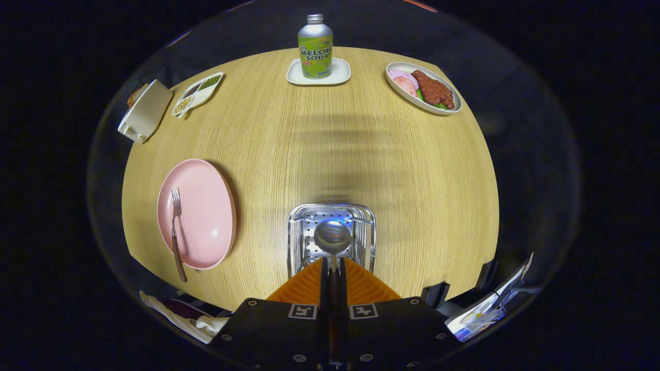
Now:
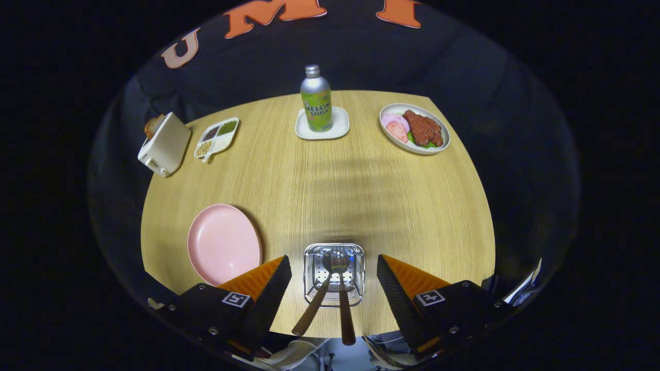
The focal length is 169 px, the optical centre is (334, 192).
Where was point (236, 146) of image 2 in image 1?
[217, 98]
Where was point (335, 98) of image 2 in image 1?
[335, 51]
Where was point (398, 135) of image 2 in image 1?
[407, 90]
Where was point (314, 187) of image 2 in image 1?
[305, 137]
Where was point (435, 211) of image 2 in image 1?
[446, 176]
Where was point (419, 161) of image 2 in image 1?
[430, 119]
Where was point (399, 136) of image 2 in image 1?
[407, 91]
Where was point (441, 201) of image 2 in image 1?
[452, 166]
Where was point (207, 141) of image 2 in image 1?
[186, 98]
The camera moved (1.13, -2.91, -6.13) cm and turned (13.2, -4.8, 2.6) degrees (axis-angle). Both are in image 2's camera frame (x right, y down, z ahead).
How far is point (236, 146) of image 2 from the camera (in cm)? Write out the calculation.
Same point in image 1: (217, 98)
Lens distortion: too large to triangulate
Estimated depth ~ 39.2 cm
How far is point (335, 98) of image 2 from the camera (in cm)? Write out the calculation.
Same point in image 1: (335, 51)
Lens distortion: too large to triangulate
Estimated depth ~ 46.6 cm
